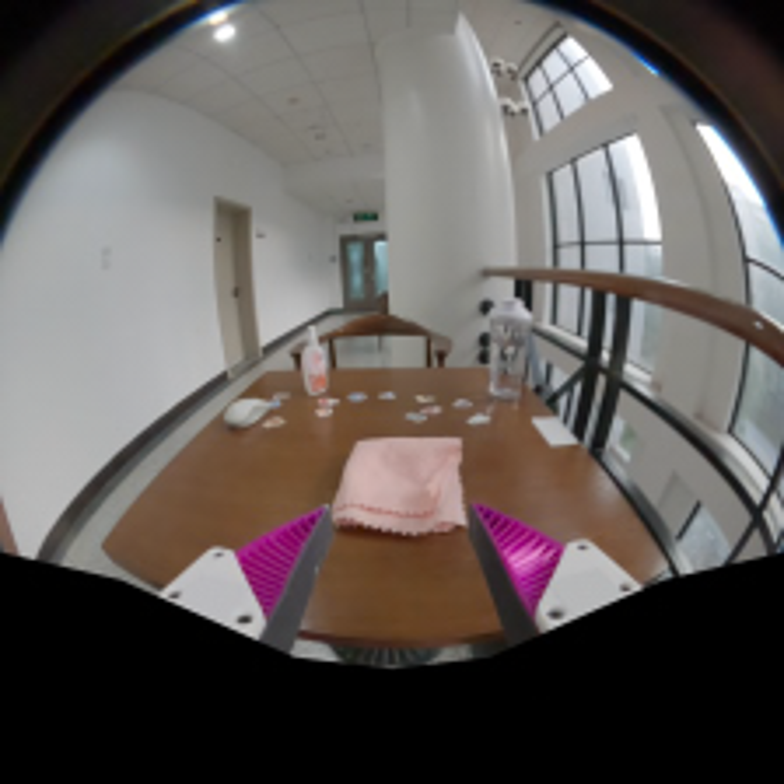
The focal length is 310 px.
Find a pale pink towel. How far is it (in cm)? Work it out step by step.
Location: (397, 484)
Opposite edges: (341, 486), (460, 486)
Size in pixels = 460 - 341 = 119 px
Real size: about 14.4 cm
Depth = focal length * real size / size in pixels = 310 * 14.4 / 119 = 37.5 cm
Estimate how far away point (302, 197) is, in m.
4.927
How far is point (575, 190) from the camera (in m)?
3.970
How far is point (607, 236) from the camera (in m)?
3.592
